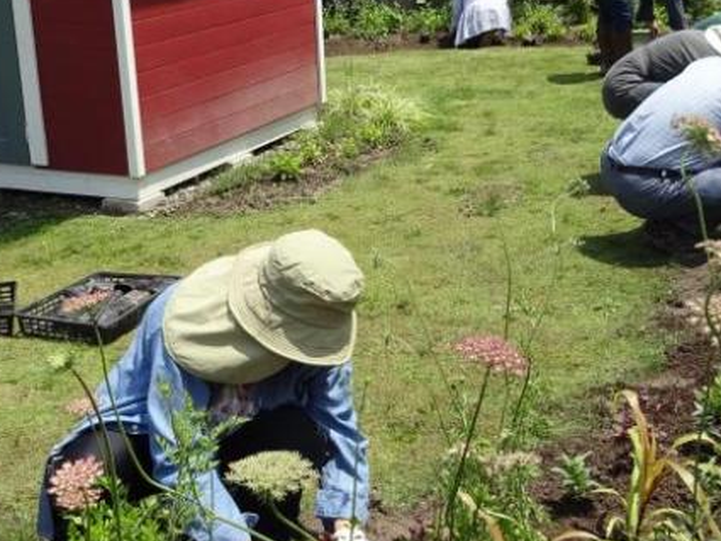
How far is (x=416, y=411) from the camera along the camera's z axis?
473 cm

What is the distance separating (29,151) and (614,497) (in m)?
5.20

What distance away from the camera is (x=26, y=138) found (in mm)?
7918

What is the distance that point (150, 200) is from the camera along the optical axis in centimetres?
784

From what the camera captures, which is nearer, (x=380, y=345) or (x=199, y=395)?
(x=199, y=395)

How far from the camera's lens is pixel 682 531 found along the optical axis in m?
3.41

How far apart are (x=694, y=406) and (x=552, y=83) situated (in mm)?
7039

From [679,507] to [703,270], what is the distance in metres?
2.53

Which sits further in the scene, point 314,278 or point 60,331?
point 60,331

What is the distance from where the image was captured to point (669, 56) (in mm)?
7653

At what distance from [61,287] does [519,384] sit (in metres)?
2.70

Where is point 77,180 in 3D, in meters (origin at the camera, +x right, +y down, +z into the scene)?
(-1.76, -0.56, 7.91)

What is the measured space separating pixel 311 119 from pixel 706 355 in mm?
5477

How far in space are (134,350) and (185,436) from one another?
0.92 metres

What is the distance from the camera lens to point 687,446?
161 inches

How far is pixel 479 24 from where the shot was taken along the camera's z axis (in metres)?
13.1

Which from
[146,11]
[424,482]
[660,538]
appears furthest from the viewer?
[146,11]

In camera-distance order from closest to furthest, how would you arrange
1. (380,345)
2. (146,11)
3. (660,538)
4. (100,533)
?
1. (100,533)
2. (660,538)
3. (380,345)
4. (146,11)

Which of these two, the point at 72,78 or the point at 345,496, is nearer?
the point at 345,496

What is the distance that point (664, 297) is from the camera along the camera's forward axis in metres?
5.75

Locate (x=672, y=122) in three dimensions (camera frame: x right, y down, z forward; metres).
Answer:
(1.45, -0.69, 5.84)

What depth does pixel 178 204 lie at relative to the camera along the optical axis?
7911mm

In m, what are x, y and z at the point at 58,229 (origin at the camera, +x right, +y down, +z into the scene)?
(-1.77, -0.24, 7.47)
